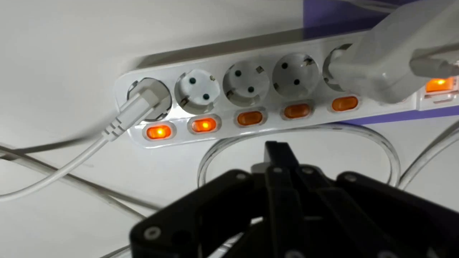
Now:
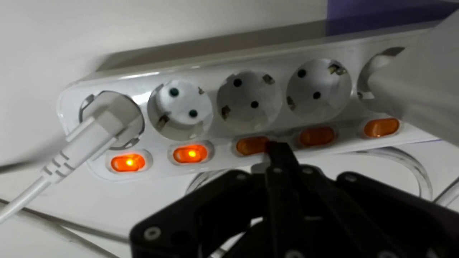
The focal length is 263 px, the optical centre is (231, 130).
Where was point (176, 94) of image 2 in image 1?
[194, 82]
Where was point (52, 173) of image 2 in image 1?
[109, 133]
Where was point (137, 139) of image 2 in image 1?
[165, 114]
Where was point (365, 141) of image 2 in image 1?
[334, 114]
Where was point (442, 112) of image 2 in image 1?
[361, 77]
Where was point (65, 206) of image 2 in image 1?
[106, 175]
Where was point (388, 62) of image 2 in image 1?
[341, 53]
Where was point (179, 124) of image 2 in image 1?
[196, 104]
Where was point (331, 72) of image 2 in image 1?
[306, 64]
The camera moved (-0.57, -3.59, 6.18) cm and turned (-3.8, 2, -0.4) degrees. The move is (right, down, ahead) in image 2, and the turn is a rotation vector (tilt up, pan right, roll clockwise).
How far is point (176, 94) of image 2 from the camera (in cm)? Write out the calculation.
Match in image 1: (194, 82)
Lens distortion: small
Corrected for the turn = (194, 82) rotated by (3.8, -2, 0.4) degrees = (184, 63)
Disparity in y = 63 − 94 = -31 px
Pixels from centre = 63 − 130 = -67 px
Depth = (focal length × move down − pixels from centre × move ahead) / disparity = (263 × (-3.59) − (-67) × 6.18) / (-31) = (-944.17 − (-414.06)) / (-31) = -530.11 / (-31) = 17.1 cm
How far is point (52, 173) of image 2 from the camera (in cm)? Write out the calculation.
Match in image 1: (109, 133)
Lens distortion: small
Corrected for the turn = (109, 133) rotated by (3.8, -2, 0.4) degrees = (97, 115)
Disparity in y = 115 − 173 = -58 px
Pixels from centre = 115 − 130 = -15 px
Depth = (focal length × move down − pixels from centre × move ahead) / disparity = (263 × (-3.59) − (-15) × 6.18) / (-58) = (-944.17 − (-92.7)) / (-58) = -851.47 / (-58) = 14.7 cm
